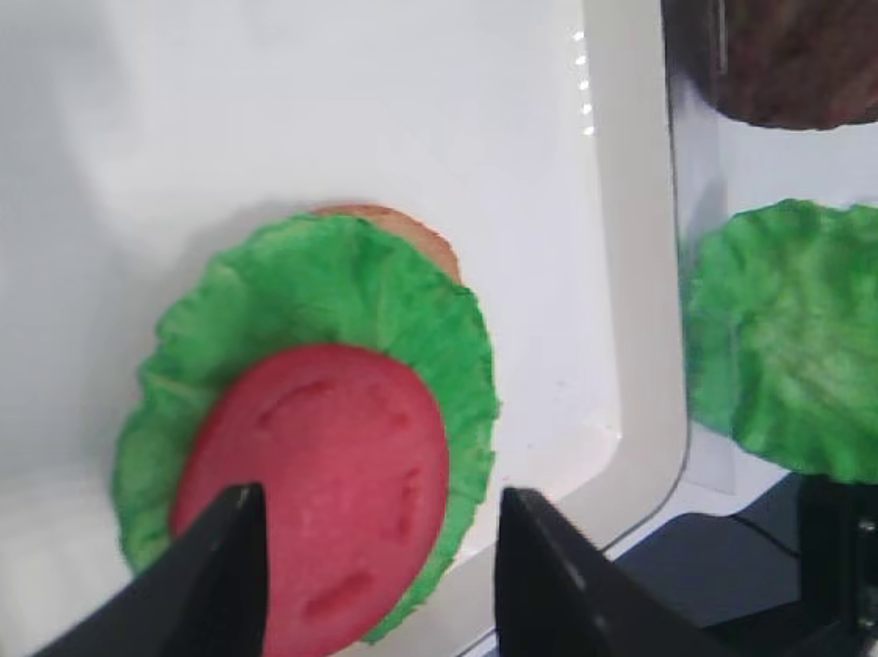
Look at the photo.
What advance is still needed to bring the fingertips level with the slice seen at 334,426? About 5.7 centimetres.
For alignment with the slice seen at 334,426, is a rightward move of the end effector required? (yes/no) No.
